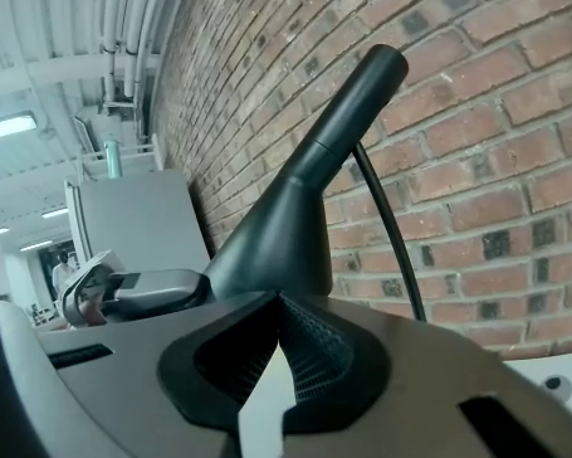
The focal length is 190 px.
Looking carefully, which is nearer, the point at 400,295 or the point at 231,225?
the point at 400,295

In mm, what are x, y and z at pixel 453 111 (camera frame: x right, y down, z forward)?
(232, -150, 179)

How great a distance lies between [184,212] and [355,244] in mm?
764

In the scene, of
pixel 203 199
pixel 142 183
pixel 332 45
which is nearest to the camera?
pixel 332 45

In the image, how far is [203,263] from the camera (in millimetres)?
848

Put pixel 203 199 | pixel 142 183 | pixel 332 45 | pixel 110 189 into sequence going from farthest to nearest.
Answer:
pixel 203 199 → pixel 142 183 → pixel 110 189 → pixel 332 45

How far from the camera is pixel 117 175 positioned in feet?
2.166

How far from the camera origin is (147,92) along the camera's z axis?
132.6 centimetres

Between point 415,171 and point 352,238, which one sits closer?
point 415,171

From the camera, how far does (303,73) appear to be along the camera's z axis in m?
0.309

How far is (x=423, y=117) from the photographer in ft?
0.691

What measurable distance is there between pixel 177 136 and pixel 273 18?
92.4cm

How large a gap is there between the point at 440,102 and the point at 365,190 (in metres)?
0.185

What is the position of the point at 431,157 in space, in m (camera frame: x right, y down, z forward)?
(0.214, -0.096, 0.225)

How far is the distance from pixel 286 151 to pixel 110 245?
0.767m

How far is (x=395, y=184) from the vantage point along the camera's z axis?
27.9cm

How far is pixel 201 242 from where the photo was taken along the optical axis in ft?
2.816

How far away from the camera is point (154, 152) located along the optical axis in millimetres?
1170

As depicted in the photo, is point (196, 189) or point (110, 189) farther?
point (196, 189)

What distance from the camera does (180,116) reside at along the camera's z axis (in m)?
0.861

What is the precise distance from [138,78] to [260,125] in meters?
1.447

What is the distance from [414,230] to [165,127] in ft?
5.229

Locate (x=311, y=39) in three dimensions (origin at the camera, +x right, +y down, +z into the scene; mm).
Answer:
(53, -371, 265)
